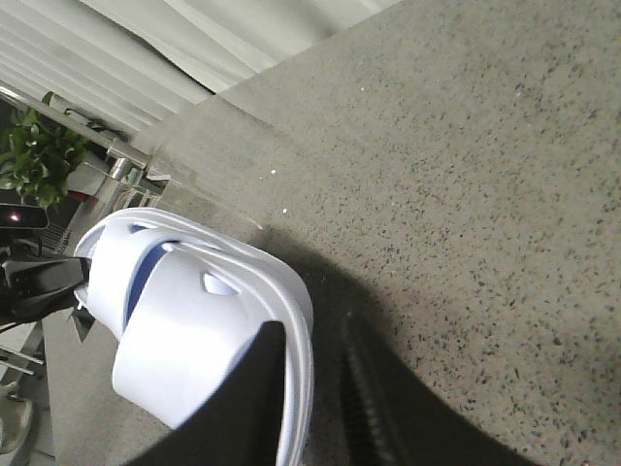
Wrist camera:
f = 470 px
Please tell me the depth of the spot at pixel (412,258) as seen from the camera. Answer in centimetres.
The distance between the lens and the spot at pixel (412,258) is 29.1 cm.

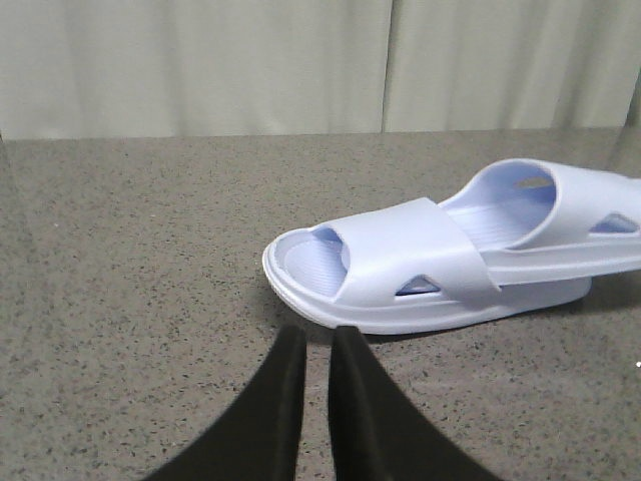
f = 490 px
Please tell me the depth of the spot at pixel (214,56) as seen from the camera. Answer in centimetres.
The distance between the lens and the spot at pixel (214,56) is 55.8 cm.

